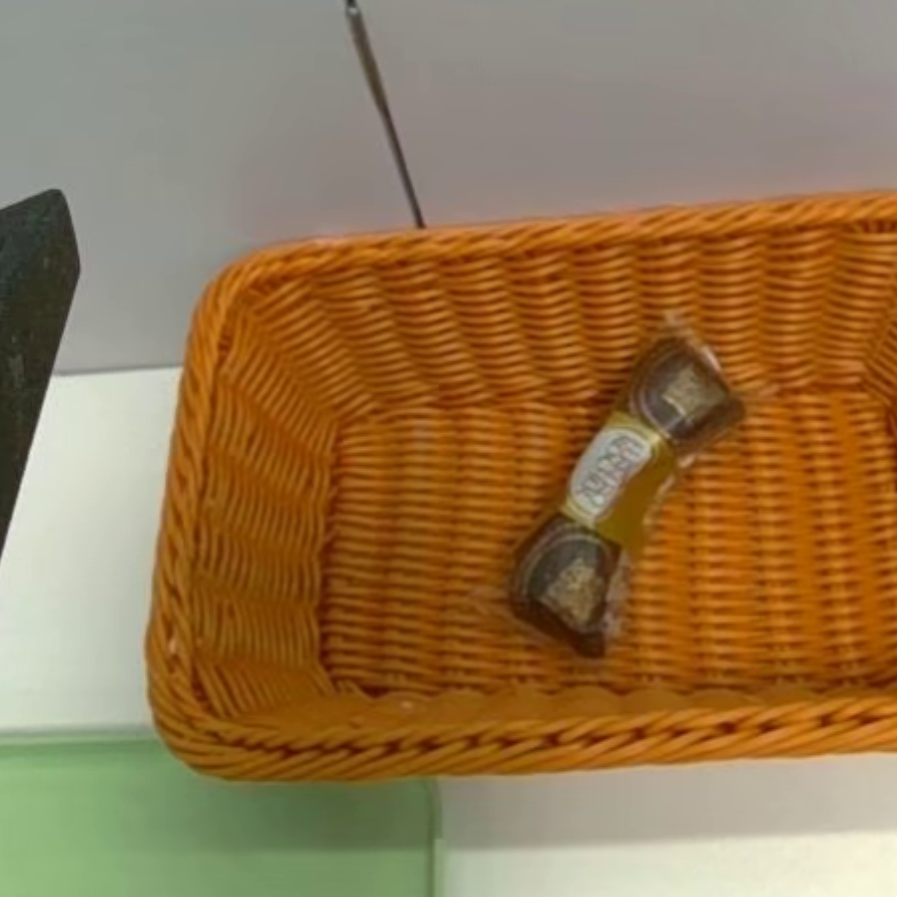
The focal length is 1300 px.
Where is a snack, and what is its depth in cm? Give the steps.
Position in the image: (676, 411)
Edge pixels: (544, 633), (707, 350)
Size in pixels = √((707 − 544)² + (633 − 350)²) = 327 px
True size ≈ 12.0 cm
Distance from the camera = focal length × true size / size in pixels = 1300 × 12.0 / 327 = 47.7 cm
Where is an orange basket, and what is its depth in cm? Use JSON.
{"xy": [864, 591], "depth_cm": 47.0}
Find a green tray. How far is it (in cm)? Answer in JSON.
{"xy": [128, 860], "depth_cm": 46.7}
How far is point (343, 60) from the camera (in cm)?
42.5
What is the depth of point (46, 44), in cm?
41.8
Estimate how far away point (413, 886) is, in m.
0.45
